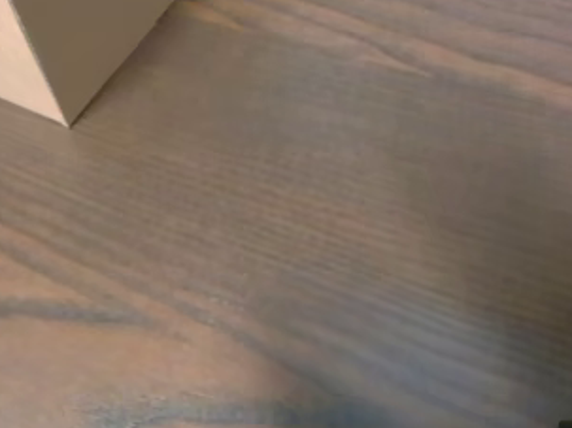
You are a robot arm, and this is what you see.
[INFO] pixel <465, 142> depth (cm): 30.8
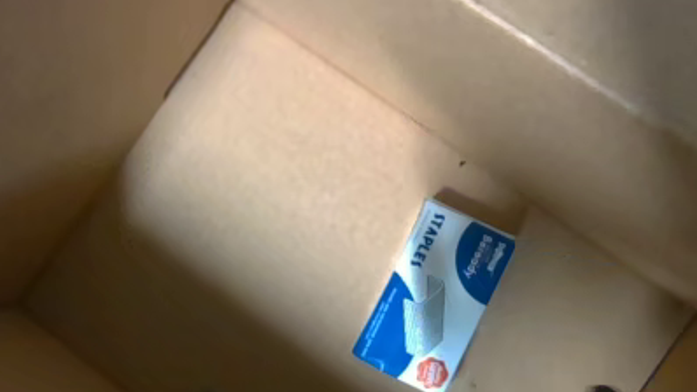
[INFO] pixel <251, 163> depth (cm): 19.1
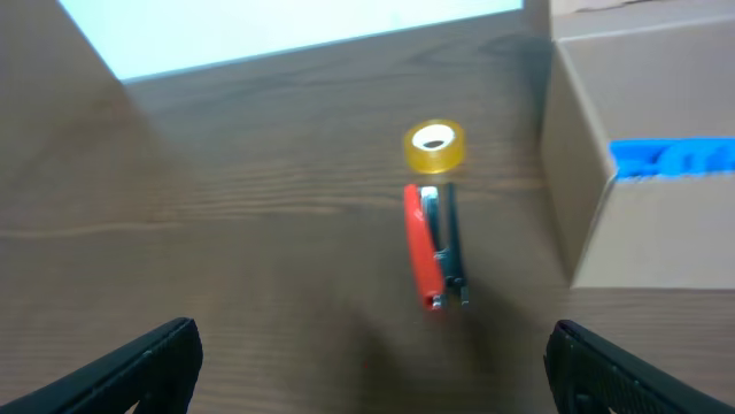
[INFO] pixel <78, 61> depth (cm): 58.0
